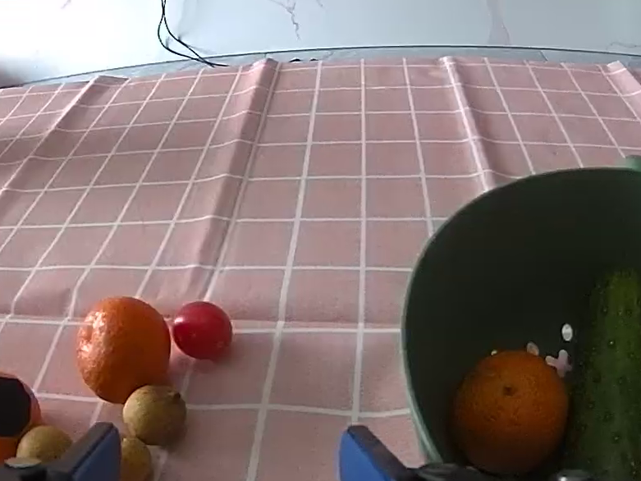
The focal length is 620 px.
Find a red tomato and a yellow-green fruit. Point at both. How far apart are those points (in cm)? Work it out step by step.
Red tomato: at (201, 328), depth ≈ 27.4 cm
Yellow-green fruit: at (156, 410), depth ≈ 24.0 cm
Gap across the image ≈ 3.5 cm
Depth gap = 27.4 - 24.0 = 3.4 cm
Total distance = sqrt(gap across the image^2 + depth gap^2) = sqrt(3.5^2 + 3.4^2) = 4.9 cm
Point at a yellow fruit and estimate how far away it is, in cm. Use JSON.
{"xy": [138, 465], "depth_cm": 22.8}
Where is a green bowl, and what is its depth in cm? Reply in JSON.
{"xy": [511, 269], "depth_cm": 22.9}
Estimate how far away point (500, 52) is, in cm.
147.0
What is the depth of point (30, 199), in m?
0.426
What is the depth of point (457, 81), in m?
0.459
